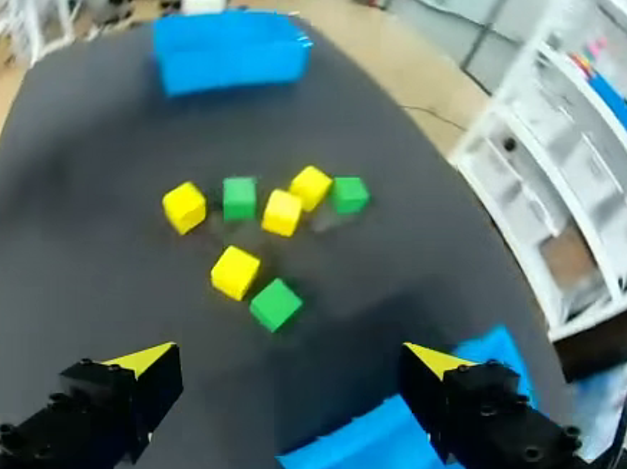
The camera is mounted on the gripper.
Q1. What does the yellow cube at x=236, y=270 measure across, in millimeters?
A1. 35 mm

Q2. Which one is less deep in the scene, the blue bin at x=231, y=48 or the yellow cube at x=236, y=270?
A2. the yellow cube

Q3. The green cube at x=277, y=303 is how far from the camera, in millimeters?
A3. 233 mm

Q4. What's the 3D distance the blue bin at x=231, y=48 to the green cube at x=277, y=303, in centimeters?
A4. 34.1 cm

